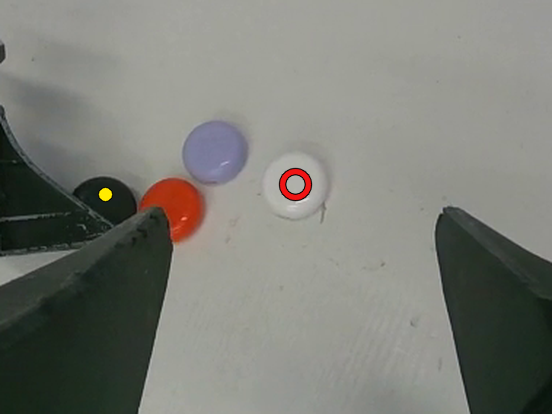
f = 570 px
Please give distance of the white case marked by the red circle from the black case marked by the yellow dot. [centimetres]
They're about 14.5 cm apart.
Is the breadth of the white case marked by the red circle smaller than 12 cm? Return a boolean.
true
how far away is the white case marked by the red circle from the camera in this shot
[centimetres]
40.3 cm or so.
